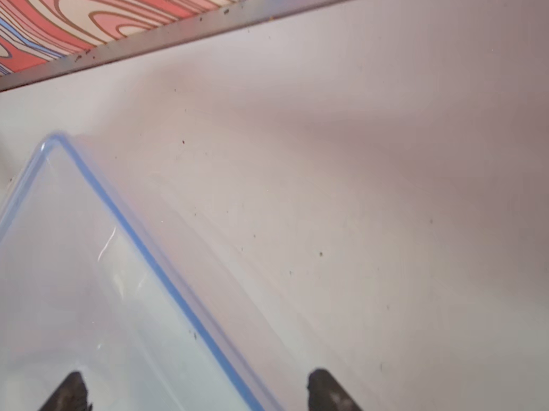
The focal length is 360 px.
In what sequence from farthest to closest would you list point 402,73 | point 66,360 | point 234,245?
point 66,360, point 234,245, point 402,73

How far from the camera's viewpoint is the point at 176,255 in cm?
23.8

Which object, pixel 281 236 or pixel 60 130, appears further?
pixel 60 130

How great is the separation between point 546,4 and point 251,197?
0.506 ft

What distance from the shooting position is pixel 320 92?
0.21 meters

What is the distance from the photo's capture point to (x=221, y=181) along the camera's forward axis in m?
0.23

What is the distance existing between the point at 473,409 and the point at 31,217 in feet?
1.22

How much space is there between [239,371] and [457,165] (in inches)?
5.71

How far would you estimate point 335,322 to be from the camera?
0.19m

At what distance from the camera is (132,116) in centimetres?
28.6

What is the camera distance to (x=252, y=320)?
206mm

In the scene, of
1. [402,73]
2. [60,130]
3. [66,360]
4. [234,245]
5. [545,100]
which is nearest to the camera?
[545,100]

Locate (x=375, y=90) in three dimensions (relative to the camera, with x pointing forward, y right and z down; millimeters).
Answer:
(202, 50, -57)

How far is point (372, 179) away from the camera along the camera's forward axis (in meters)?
0.19

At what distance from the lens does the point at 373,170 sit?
19.5 centimetres

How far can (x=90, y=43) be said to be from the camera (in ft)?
1.18

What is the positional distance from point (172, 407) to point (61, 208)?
0.20m

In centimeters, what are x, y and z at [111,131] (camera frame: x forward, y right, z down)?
(29.4, -14.5, -6.1)

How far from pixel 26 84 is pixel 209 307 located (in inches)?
16.13

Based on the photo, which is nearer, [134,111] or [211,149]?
[211,149]

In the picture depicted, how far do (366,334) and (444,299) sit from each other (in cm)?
3.6

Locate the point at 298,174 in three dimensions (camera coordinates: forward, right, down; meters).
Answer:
(0.211, 0.011, -0.017)

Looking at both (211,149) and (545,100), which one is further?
(211,149)
